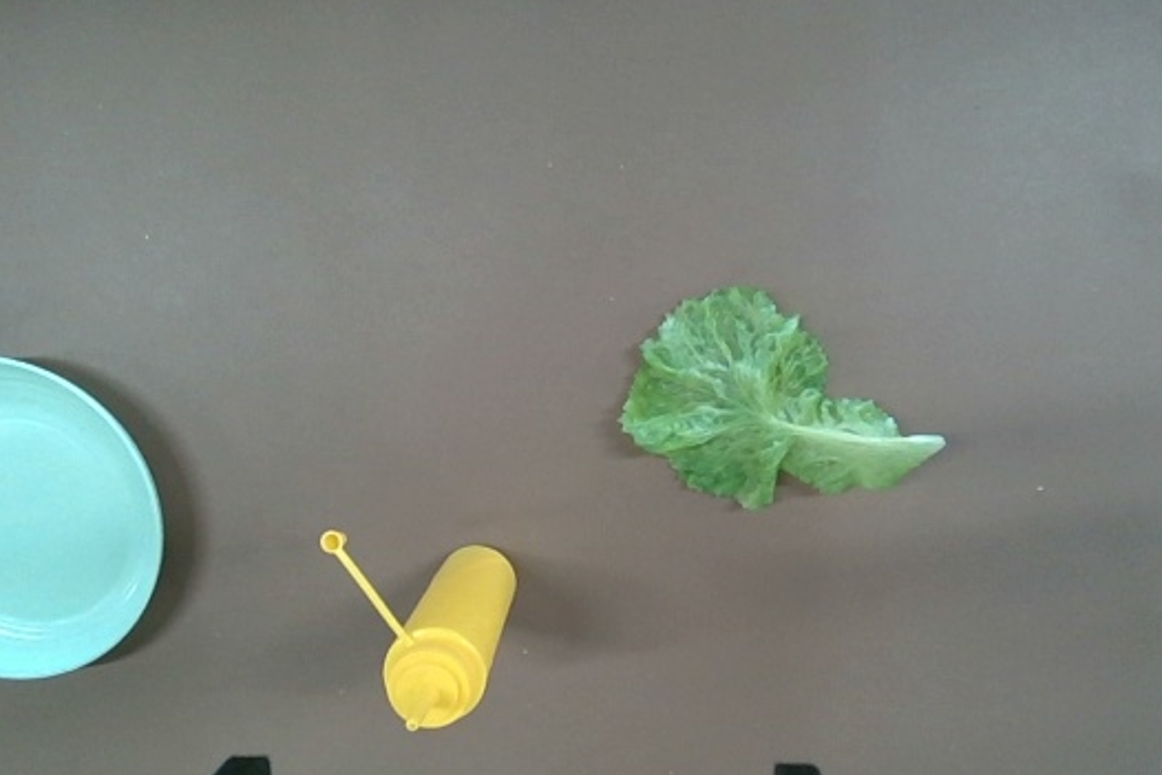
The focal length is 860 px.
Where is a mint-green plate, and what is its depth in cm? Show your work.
Pixel: (18, 522)
Edge pixels: (18, 363), (18, 676)
Size in pixels = 676 - 363 = 313 px
True size ≈ 19.5 cm
Depth = focal length · true size / size in pixels = 860 · 19.5 / 313 = 53.6 cm
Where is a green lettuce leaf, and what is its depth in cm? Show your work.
Pixel: (730, 402)
Edge pixels: (658, 332), (849, 490)
Size in pixels = √((849 - 658)² + (490 - 332)²) = 248 px
True size ≈ 14.1 cm
Depth = focal length · true size / size in pixels = 860 · 14.1 / 248 = 48.9 cm
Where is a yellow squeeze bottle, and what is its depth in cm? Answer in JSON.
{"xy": [445, 645], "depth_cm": 38.6}
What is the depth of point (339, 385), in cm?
50.8
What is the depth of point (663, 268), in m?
0.489
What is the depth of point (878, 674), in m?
0.534
